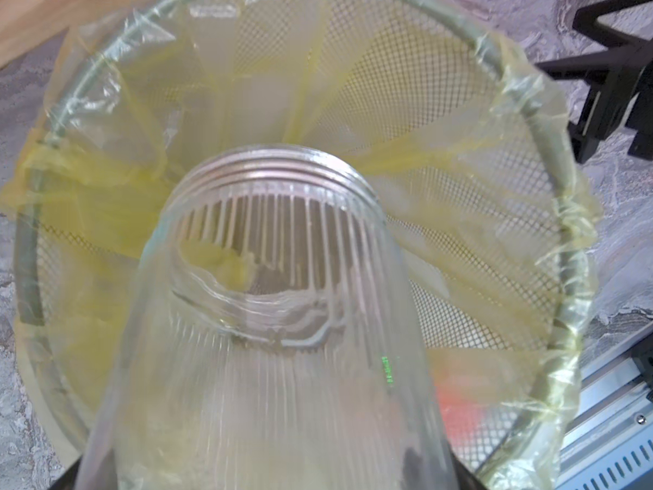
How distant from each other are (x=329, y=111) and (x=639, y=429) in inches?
19.76

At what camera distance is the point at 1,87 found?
36.4 cm

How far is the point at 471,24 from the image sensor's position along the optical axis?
0.539ft

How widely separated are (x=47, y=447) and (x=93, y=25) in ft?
1.402

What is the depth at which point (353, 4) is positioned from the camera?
166 mm

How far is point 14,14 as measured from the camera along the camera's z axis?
0.588 ft

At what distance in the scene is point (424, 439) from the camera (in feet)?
0.228

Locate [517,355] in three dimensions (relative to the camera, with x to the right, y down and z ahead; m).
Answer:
(0.080, 0.045, 0.172)

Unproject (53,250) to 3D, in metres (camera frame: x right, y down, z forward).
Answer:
(-0.115, 0.002, 0.138)

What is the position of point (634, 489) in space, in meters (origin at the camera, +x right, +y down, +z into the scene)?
(0.343, 0.262, 0.475)

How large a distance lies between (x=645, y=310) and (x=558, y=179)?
43.0cm

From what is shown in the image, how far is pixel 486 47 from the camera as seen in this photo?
16.6cm

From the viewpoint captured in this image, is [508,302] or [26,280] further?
[508,302]

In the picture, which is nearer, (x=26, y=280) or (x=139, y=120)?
(x=26, y=280)

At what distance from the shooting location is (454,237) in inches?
9.16

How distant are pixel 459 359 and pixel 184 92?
0.188 meters

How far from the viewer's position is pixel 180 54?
158 millimetres

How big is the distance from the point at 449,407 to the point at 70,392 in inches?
6.55

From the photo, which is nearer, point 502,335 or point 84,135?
point 84,135

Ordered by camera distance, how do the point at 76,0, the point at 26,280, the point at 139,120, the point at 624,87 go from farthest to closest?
1. the point at 624,87
2. the point at 76,0
3. the point at 139,120
4. the point at 26,280

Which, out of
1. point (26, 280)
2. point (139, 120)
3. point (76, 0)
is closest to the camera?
point (26, 280)

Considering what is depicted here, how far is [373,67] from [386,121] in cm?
4.2

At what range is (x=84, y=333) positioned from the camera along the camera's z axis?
0.144 meters
